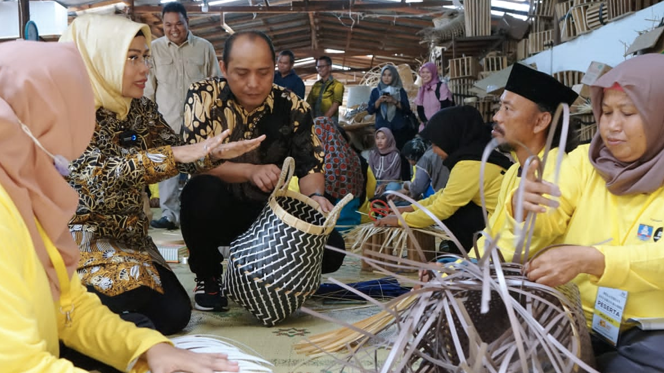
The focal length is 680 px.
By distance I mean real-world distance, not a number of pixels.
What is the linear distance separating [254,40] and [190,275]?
4.73 ft

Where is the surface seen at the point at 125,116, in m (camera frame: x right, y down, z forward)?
(-0.67, -0.23, 2.20)

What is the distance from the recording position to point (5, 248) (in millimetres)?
958

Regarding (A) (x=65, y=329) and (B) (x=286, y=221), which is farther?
(B) (x=286, y=221)

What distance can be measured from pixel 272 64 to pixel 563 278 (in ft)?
4.86

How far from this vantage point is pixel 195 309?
2621 mm

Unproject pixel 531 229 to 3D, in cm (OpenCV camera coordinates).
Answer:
(37, 8, 126)

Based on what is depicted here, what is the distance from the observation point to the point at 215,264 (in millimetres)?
2638

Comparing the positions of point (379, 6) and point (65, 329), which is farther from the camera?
point (379, 6)

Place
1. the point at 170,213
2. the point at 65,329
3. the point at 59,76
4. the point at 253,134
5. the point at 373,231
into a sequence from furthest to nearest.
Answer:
the point at 170,213 → the point at 373,231 → the point at 253,134 → the point at 65,329 → the point at 59,76

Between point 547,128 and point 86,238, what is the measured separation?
1.52 m

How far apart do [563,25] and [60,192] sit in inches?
248

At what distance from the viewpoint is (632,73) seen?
153 cm

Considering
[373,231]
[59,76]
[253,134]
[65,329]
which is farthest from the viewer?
[373,231]

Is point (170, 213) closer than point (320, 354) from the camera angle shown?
No

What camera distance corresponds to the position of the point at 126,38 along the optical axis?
2.06 metres

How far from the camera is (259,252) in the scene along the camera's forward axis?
2211 mm

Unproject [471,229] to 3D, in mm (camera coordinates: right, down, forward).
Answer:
(669, 205, 3247)

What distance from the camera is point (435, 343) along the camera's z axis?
1346mm

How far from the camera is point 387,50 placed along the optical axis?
14363 millimetres

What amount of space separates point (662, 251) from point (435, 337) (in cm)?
50

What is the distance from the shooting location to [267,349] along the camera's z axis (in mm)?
2093

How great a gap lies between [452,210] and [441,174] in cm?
148
